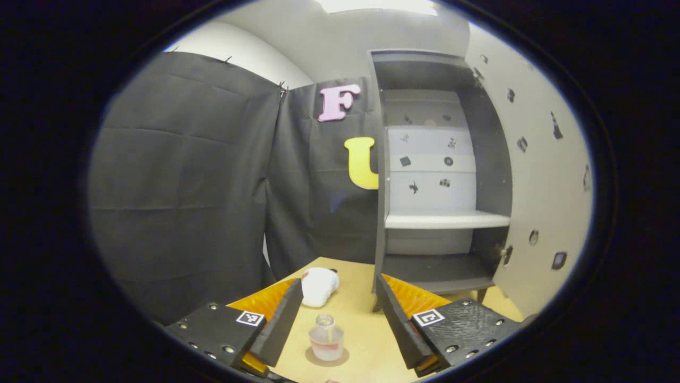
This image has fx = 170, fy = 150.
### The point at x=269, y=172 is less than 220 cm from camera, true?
yes

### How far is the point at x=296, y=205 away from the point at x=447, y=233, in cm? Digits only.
83.6

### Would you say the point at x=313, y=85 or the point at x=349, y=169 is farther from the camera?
point at x=313, y=85

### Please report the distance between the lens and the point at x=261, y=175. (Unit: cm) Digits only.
106.5

